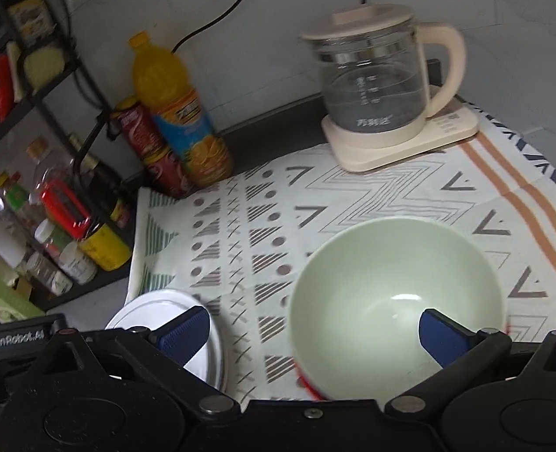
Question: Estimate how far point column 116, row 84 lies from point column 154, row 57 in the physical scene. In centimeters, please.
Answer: About 12.0 centimetres.

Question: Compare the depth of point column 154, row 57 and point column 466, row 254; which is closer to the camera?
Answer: Point column 466, row 254.

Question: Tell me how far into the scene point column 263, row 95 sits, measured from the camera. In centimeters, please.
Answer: About 52.8 centimetres.

